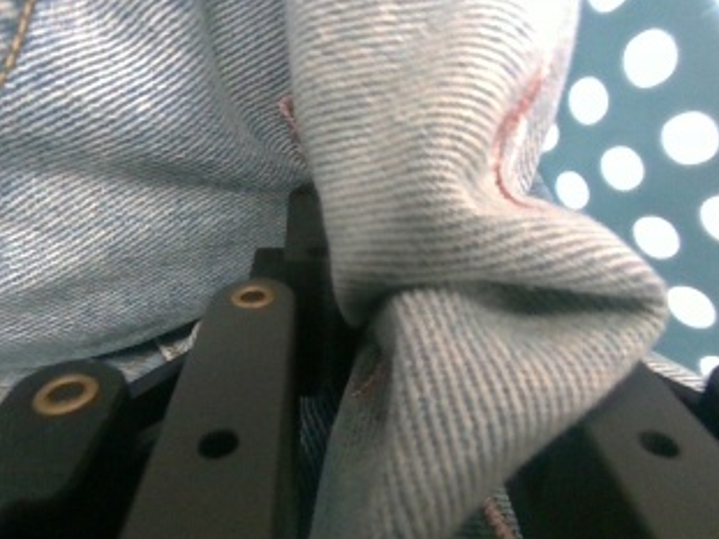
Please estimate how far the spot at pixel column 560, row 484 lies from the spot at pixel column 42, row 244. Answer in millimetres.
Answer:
96 millimetres.
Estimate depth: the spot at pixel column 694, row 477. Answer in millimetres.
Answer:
56 millimetres.
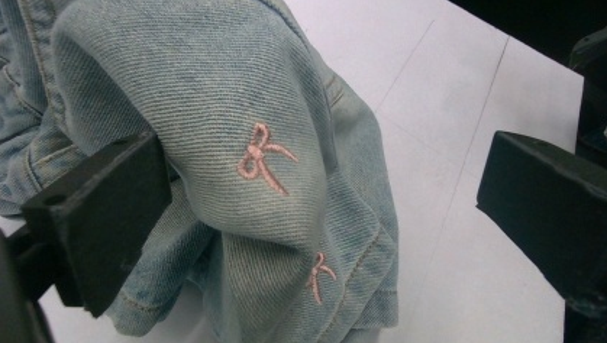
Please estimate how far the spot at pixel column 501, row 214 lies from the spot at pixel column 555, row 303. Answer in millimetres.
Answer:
228 millimetres.
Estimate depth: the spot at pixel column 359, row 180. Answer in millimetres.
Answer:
166 millimetres.
